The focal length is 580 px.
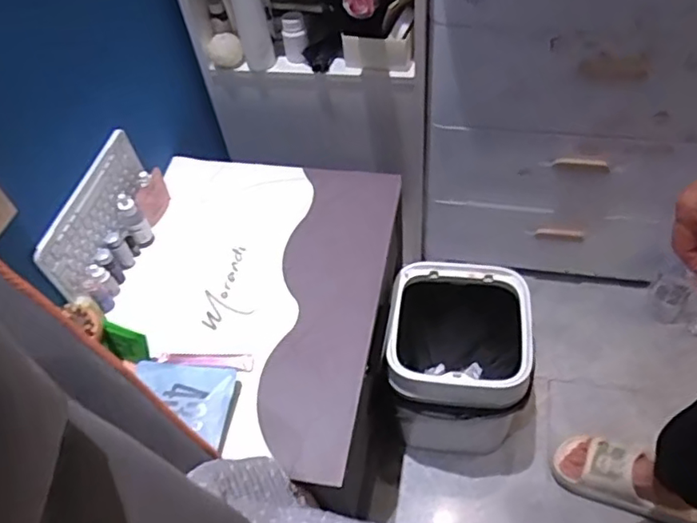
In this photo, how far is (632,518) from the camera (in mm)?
971

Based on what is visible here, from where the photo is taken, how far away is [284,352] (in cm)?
76.0

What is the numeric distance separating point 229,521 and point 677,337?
1.011 metres

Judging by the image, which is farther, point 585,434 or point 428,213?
point 428,213

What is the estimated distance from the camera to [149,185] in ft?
2.892

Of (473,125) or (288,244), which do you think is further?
(473,125)

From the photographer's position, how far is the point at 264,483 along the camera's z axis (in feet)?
2.098

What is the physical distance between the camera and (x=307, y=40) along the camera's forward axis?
996mm

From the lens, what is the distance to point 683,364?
1132 millimetres

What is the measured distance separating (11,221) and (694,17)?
90.9 centimetres

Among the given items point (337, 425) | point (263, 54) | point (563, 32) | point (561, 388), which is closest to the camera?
point (337, 425)

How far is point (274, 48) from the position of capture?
1043 mm

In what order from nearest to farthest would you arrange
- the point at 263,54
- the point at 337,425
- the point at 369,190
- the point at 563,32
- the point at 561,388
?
the point at 337,425
the point at 563,32
the point at 369,190
the point at 263,54
the point at 561,388

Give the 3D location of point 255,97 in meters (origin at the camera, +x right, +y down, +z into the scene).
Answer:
(-0.170, -0.299, 1.050)

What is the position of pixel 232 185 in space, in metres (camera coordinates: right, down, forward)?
(-0.192, -0.126, 0.953)

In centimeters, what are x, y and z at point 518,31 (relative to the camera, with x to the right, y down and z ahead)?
(25.3, -34.3, 85.9)

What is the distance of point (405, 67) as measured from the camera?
0.976 metres

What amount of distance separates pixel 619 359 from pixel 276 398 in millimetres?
778

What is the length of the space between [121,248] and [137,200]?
0.081 m

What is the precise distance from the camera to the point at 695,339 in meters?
1.157

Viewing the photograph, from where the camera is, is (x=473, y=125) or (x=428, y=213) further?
(x=428, y=213)

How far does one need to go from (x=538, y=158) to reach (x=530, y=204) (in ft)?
0.424

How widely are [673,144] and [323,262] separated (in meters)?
0.631
